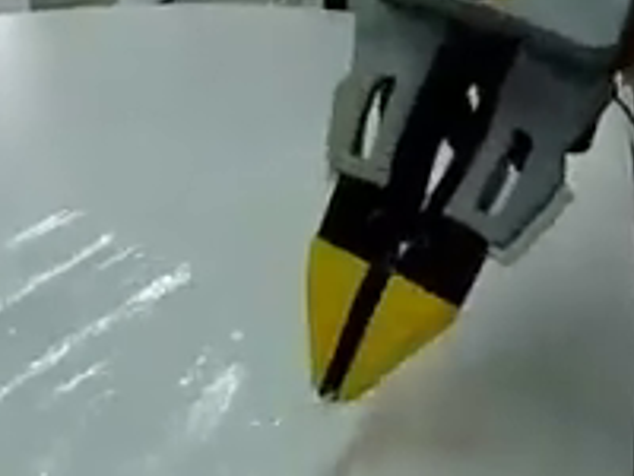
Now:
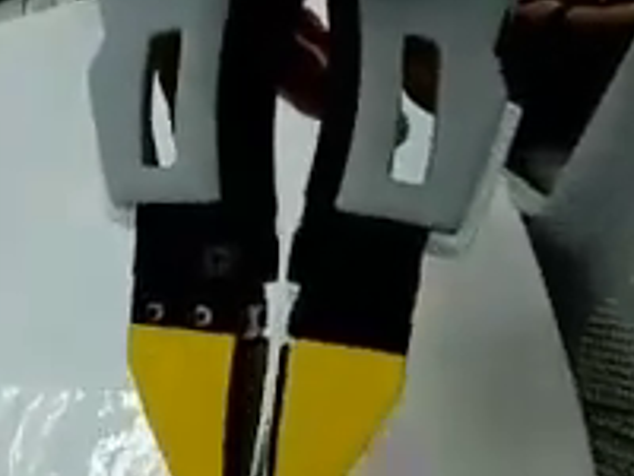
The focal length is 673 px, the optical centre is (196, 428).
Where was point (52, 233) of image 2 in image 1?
[247, 192]
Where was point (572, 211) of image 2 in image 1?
out of view
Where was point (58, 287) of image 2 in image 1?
[240, 234]
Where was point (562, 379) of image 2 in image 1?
[615, 437]
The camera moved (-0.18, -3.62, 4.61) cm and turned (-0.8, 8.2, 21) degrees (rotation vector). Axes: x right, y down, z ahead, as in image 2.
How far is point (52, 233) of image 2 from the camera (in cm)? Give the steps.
Match in image 1: (247, 192)
Lens distortion: too large to triangulate
Estimated depth ≈ 32.5 cm
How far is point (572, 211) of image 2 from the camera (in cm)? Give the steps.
Match in image 1: out of view, so can't triangulate
Estimated depth ≈ 23.3 cm
